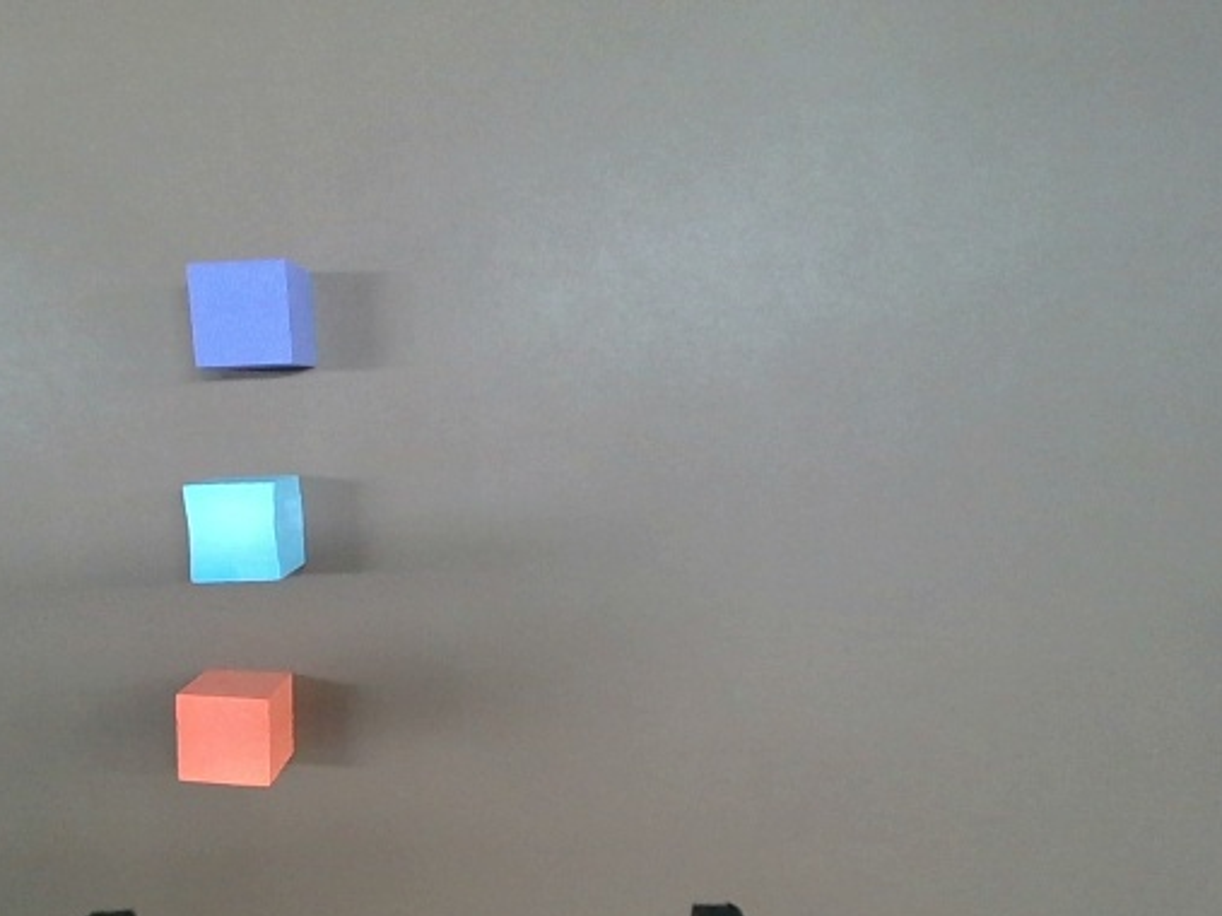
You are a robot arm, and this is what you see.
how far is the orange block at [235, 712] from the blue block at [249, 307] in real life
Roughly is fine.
I'd say 25 cm.
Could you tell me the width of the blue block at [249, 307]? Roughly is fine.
Something like 7 cm.
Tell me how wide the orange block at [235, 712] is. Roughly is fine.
Somewhere near 8 cm.
